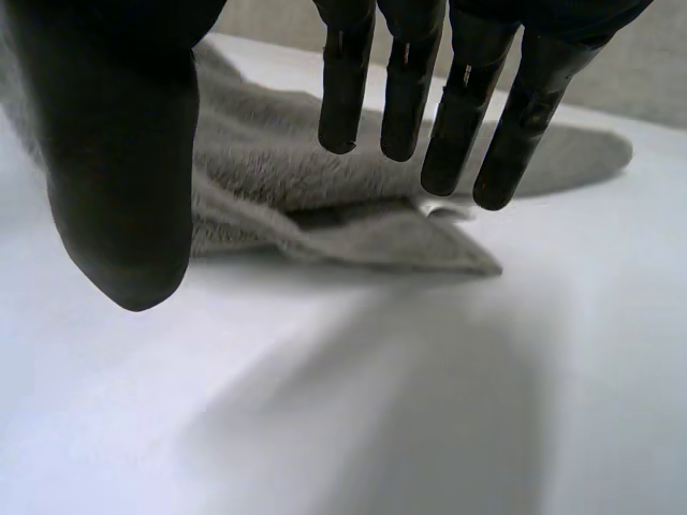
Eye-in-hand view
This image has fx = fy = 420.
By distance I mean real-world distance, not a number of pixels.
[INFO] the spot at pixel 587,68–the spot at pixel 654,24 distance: 7.9 centimeters
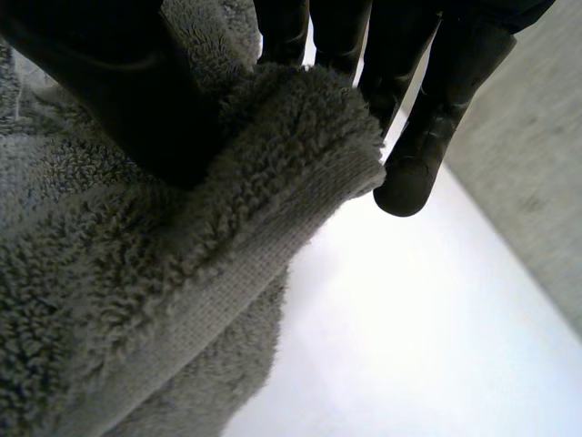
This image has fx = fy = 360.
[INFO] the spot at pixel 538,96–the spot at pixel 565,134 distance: 7.4 centimeters
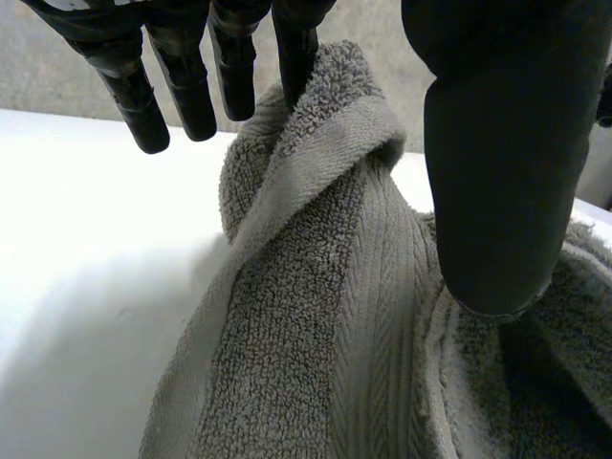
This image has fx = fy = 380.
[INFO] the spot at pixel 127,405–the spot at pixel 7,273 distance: 13.4 centimeters
